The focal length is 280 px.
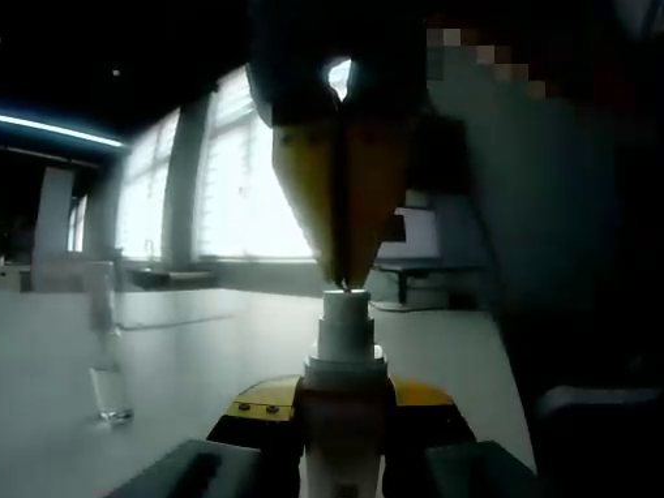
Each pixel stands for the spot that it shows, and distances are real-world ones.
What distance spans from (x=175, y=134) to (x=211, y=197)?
4.089ft

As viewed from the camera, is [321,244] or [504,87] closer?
[321,244]

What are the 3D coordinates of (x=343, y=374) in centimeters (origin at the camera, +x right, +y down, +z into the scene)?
(0.4, 3.9, 8.1)

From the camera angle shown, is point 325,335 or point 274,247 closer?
point 325,335

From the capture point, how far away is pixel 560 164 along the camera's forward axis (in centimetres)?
85.4

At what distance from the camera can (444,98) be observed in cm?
113.2

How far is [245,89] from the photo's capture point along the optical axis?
214.1 centimetres

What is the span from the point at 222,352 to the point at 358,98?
367 mm

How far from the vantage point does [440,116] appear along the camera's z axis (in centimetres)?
110.4

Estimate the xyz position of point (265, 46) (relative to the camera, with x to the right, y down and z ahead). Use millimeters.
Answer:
(-26, -80, 86)

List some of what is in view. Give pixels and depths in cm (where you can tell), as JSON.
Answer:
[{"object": "pump bottle", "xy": [342, 460], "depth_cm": 8.2}, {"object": "clear cover", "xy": [110, 361]}]

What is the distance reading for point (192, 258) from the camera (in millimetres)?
2180

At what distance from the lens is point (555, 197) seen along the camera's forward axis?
0.869 metres

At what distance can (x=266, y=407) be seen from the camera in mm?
78

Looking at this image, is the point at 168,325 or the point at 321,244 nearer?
the point at 321,244

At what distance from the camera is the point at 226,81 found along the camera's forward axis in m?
2.330

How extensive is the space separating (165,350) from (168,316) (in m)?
0.277

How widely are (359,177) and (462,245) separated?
1.131 metres
